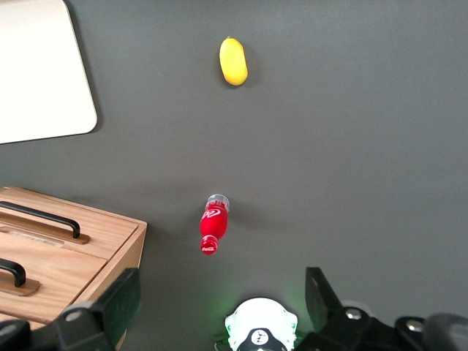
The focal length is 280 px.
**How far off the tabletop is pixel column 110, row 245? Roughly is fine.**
~0.11 m

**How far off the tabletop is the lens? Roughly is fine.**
~0.60 m

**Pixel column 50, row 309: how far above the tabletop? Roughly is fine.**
~0.29 m

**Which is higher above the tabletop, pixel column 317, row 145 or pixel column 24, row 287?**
pixel column 24, row 287

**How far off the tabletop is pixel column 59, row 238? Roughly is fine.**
~0.14 m

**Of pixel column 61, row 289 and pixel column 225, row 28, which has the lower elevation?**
pixel column 225, row 28

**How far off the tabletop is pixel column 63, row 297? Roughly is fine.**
~0.26 m

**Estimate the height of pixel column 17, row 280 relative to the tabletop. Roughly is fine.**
~0.27 m

